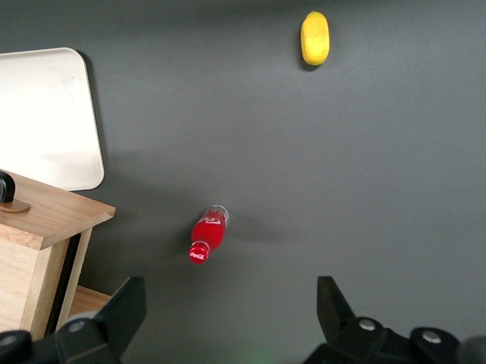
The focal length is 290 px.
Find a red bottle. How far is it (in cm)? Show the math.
Position in the image: (208, 231)
Opposite edges: (194, 226), (220, 242)
Size in the image = √((220 − 194)² + (242 − 226)²) = 31 px
Real size ≈ 5.0 cm
Distance from the camera = focal length × real size ÷ size in the image = 290 × 5.0 ÷ 31 = 46.8 cm
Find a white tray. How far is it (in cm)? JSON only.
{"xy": [49, 144], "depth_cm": 57.8}
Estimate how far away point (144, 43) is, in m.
0.54
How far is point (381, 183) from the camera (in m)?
0.58
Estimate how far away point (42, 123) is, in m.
0.57
